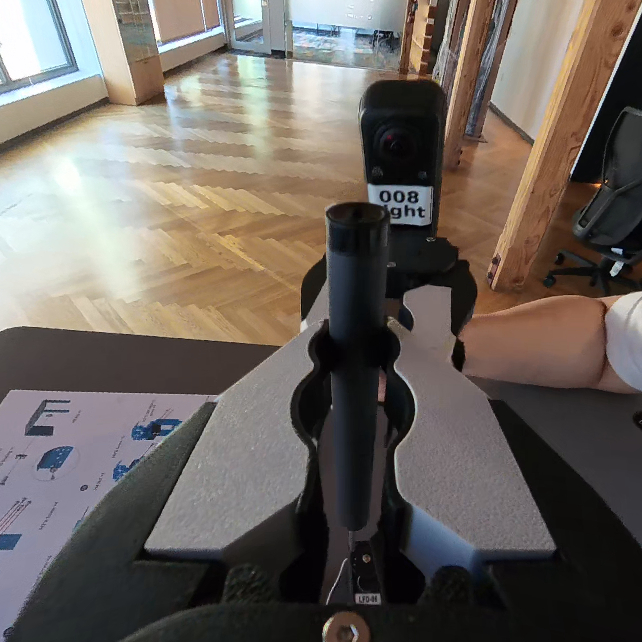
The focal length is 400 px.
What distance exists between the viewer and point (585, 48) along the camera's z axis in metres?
1.743

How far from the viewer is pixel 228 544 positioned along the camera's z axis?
0.063 meters

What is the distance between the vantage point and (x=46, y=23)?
498.9 cm

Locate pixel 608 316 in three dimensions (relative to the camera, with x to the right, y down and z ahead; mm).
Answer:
(293, -3, 379)

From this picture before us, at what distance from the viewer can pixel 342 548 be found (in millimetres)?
279

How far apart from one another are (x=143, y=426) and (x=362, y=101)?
312 millimetres

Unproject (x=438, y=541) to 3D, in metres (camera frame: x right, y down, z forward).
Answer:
(0.020, 0.037, 0.062)

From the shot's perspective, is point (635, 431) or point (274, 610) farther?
point (635, 431)

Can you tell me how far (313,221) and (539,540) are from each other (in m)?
3.220

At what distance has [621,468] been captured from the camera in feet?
1.077

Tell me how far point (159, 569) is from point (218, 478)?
0.018 metres

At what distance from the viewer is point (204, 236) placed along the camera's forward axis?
9.634ft

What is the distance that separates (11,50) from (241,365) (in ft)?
18.534

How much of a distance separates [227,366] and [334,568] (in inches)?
9.14

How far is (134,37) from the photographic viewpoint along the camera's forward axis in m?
5.411

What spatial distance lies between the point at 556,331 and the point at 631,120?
246.7 cm

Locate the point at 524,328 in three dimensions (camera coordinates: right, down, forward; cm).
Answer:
(20.6, 1.0, 38.3)

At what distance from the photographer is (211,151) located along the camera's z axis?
4.377 m

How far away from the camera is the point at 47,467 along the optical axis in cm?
33.3
